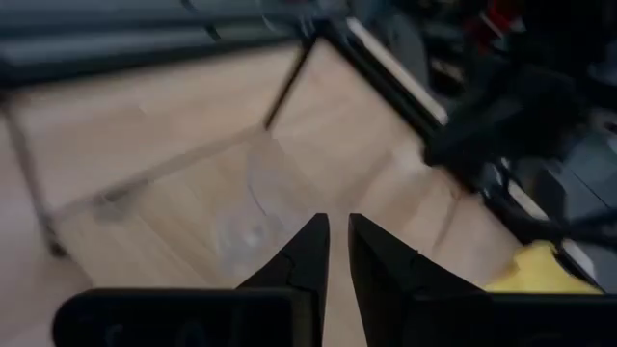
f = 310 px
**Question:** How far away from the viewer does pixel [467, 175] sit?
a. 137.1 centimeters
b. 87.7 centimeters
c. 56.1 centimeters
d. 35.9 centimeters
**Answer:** c

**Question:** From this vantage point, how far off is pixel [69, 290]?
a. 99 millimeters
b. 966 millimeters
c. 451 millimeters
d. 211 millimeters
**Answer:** d

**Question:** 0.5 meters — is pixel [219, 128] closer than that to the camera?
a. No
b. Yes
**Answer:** b

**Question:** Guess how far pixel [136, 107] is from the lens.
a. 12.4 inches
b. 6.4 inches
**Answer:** a

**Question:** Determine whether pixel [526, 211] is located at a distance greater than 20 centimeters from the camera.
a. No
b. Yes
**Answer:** b

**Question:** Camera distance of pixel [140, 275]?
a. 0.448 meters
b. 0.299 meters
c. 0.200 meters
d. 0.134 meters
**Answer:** c

